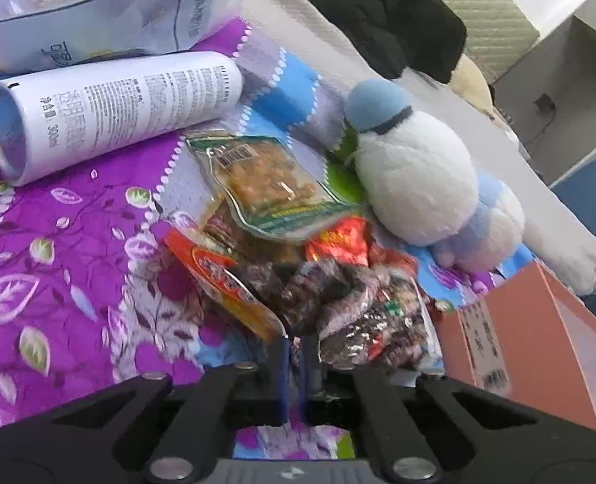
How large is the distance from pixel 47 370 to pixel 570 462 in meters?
0.164

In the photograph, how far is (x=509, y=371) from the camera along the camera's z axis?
0.277 metres

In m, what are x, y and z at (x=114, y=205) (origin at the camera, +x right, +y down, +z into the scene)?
(-0.105, -0.021, 0.219)

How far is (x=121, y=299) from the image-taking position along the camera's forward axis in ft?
0.628

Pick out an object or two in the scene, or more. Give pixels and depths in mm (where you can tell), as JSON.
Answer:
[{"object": "large pale-blue bag", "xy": [36, 9]}, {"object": "white spray can", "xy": [113, 108], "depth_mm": 204}, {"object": "orange-red packet", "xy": [218, 279]}, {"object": "white-and-blue plush penguin", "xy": [416, 180], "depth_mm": 361}, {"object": "dark crinkled snack packet", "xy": [352, 312]}]

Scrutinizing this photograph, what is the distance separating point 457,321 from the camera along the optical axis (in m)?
0.341

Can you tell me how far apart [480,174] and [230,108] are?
0.921 feet

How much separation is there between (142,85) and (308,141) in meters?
0.205

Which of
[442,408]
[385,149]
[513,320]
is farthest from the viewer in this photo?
[385,149]

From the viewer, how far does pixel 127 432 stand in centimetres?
6.8

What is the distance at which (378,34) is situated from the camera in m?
0.588

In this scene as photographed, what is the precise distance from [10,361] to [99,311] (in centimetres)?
5.4

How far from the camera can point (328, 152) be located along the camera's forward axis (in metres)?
0.419

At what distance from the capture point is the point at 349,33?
0.554 metres

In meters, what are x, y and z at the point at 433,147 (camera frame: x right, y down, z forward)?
(0.126, -0.088, 0.364)

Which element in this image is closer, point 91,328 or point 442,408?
point 442,408

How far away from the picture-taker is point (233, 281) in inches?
8.12

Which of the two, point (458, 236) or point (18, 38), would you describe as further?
point (458, 236)
